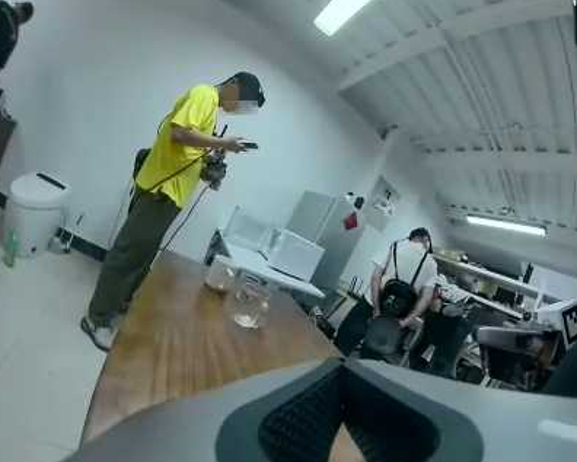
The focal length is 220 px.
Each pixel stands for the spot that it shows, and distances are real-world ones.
[request] Straight-line distance, pixel <182, 360> to pixel <516, 96>?
[reply] It comes to 254 centimetres.
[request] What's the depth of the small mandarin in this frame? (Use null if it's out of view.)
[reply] null
[request] Pixel <436, 64> is how far from the camera?
[reply] Somewhere near 140 centimetres.
[request] Is a yellow shirt visible? Reply YES or NO.
[reply] YES
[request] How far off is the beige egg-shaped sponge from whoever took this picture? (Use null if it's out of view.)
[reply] null
